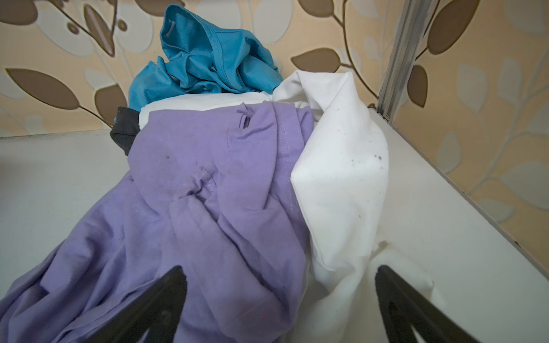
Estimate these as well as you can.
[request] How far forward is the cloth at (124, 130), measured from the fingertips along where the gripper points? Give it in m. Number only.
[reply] 0.198
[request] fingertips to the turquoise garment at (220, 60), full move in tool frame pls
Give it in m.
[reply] 0.084 left / 0.092 up / 0.263 forward
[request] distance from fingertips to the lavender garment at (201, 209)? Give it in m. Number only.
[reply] 0.088
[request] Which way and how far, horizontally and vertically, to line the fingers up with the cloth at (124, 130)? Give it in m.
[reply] 0.209 left / 0.011 up
